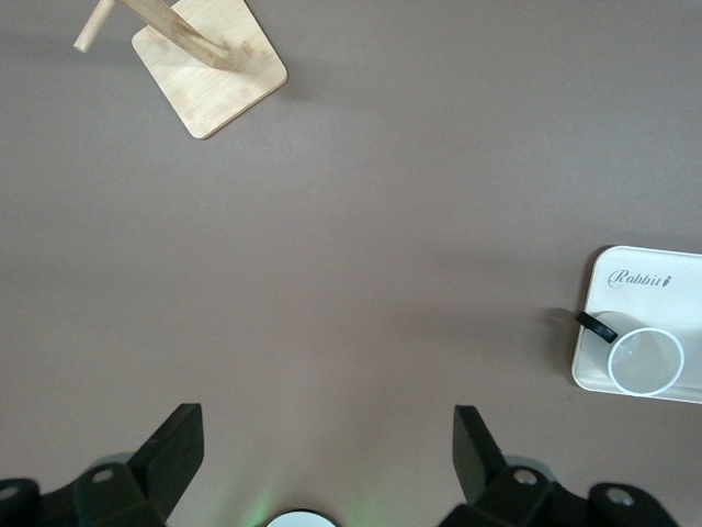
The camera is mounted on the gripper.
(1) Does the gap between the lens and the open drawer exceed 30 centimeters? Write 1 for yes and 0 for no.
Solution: I'd need a view that shows the open drawer, and this one doesn't.
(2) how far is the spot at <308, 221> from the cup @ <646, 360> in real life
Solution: 52.5 centimeters
